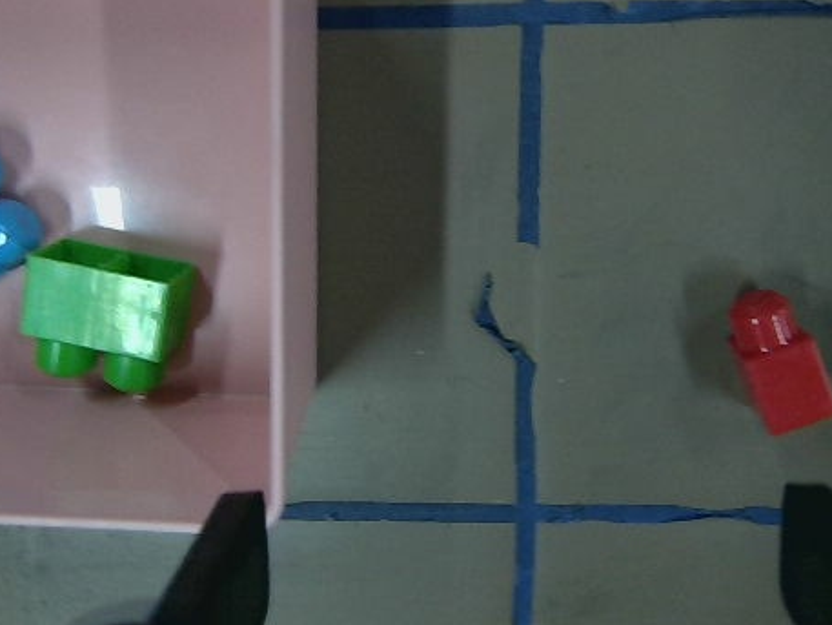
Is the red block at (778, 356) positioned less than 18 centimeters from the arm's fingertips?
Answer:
Nope.
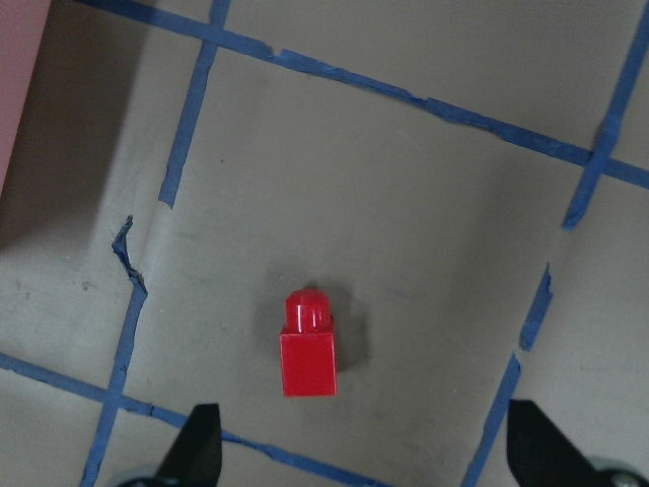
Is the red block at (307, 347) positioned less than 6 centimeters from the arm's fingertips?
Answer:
Nope.
